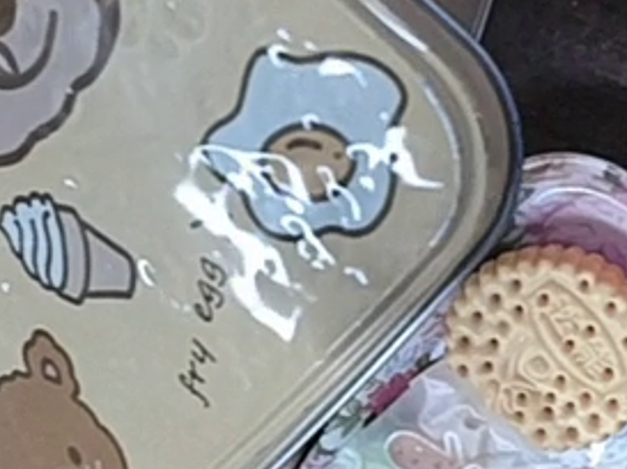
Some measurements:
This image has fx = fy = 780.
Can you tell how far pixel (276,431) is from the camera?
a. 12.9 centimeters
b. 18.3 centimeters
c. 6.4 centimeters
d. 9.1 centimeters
a.
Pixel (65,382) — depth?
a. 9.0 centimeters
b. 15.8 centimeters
b.
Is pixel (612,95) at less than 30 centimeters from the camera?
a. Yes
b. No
a.
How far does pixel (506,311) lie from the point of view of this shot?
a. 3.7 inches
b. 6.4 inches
b.
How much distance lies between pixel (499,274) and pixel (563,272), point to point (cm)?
1.4 centimeters
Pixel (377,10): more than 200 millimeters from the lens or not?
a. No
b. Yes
a.
